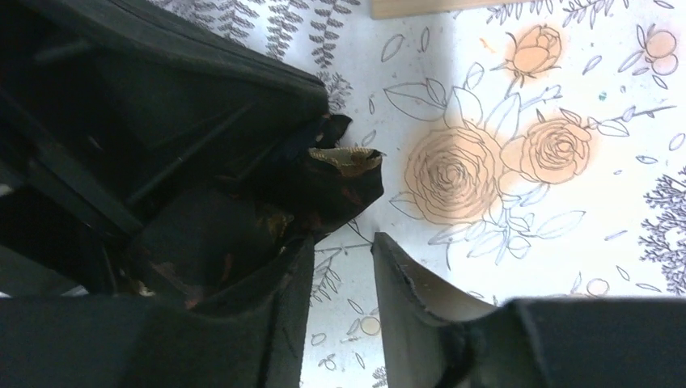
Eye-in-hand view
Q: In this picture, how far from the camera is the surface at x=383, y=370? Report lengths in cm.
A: Around 16.2 cm.
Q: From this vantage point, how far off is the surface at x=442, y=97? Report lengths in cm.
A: Around 14.1 cm.
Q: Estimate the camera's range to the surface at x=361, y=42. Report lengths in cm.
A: Around 14.1 cm.
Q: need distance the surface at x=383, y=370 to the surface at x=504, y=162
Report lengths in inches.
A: Around 4.3 in.
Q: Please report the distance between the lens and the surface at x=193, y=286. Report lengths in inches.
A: Around 4.3 in.
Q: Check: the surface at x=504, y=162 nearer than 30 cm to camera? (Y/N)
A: Y.
